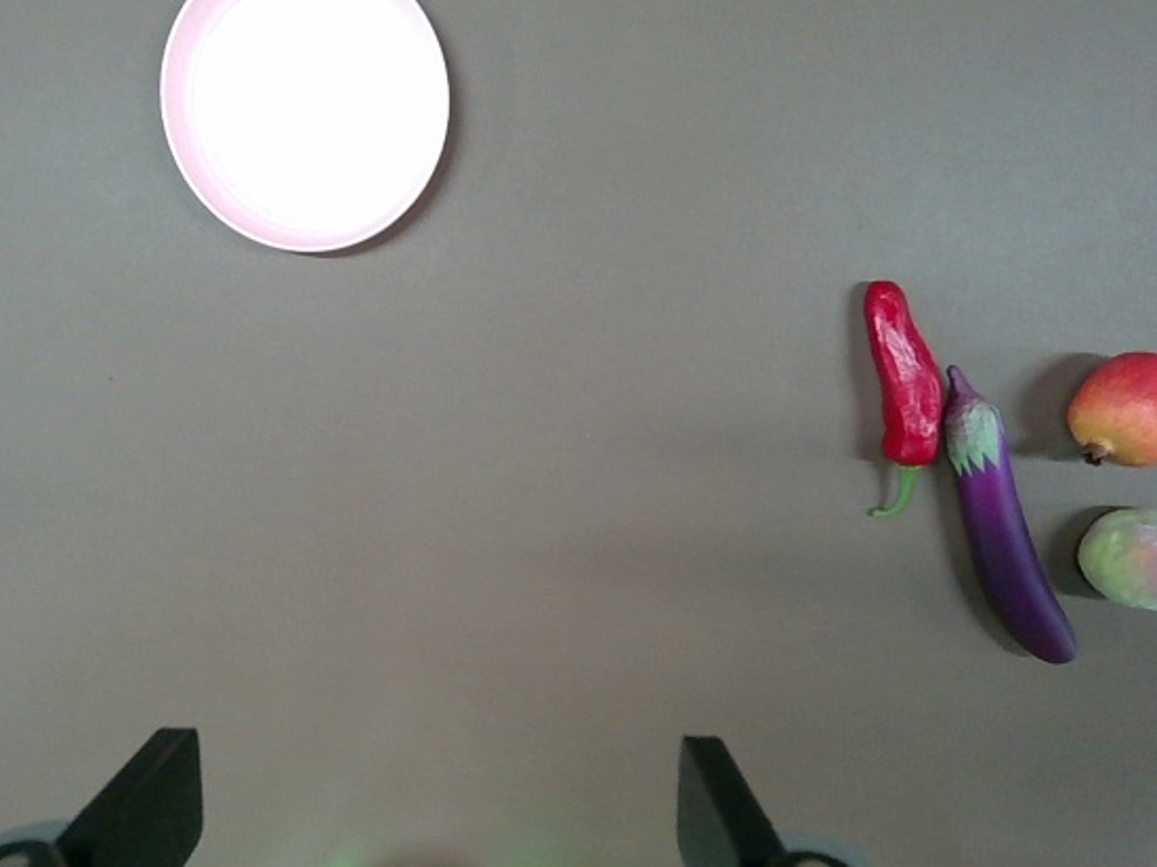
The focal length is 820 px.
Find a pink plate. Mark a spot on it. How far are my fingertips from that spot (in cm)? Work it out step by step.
Where the fingertips would meet: at (440, 782), depth ≈ 16.4 cm
Pink plate: at (305, 72), depth ≈ 56.1 cm
Ahead = object depth - fingertip depth = 56.1 - 16.4 = 39.7 cm
Right of the fingertips ≈ -11.9 cm
Down from the fingertips ≈ -34.1 cm
Distance = √(ahead² + right² + down²) = √(39.7² + (-11.9)² + (-34.1)²) = 53.7 cm
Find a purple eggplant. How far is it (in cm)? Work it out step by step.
Location: (1019, 593)
Opposite edges: (949, 381), (1044, 660)
Size in pixels = √((1044 - 949)² + (660 - 381)²) = 295 px
Actual size ≈ 23.0 cm
Depth = focal length · actual size / size in pixels = 820 · 23.0 / 295 = 63.9 cm
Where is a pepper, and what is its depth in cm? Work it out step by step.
Location: (908, 370)
Opposite edges: (902, 289), (908, 499)
Size in pixels = √((908 - 902)² + (499 - 289)²) = 210 px
Actual size ≈ 16.0 cm
Depth = focal length · actual size / size in pixels = 820 · 16.0 / 210 = 62.5 cm
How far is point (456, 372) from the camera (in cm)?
61.1
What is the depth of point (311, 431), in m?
0.625
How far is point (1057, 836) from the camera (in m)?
0.676
